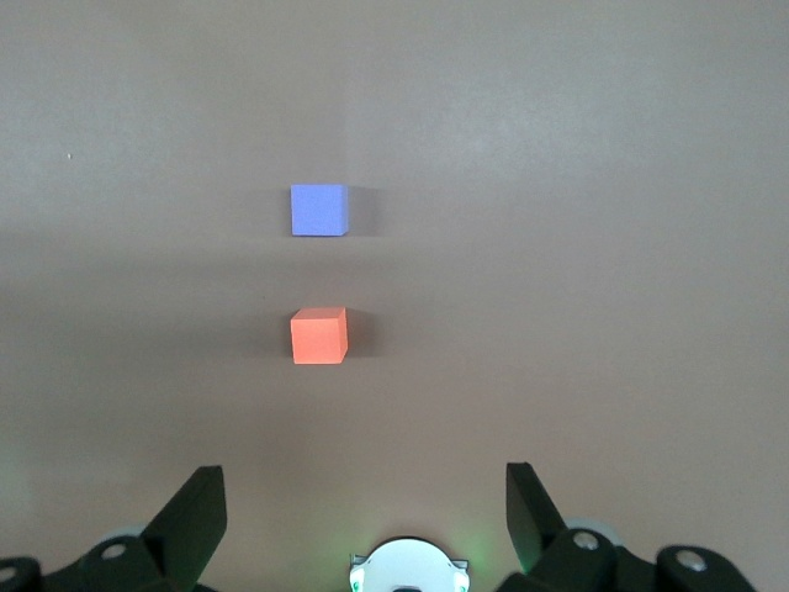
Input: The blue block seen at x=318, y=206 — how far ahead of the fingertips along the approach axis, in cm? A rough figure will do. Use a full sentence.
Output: Ignoring sideways offset, the blue block seen at x=318, y=206 is ahead of the fingertips along the gripper's axis by 42 centimetres.
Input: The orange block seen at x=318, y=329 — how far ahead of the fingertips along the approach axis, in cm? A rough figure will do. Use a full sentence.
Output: Ignoring sideways offset, the orange block seen at x=318, y=329 is ahead of the fingertips along the gripper's axis by 44 centimetres.
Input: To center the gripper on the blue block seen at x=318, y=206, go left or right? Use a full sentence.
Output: Relative to the end effector, the blue block seen at x=318, y=206 falls on the left.
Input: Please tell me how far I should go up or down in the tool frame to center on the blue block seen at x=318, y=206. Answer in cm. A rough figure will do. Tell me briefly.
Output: You'd move 12 centimetres up.
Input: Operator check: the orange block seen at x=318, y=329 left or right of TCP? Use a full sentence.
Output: Aligning the TCP with the orange block seen at x=318, y=329 requires a shift to the left.
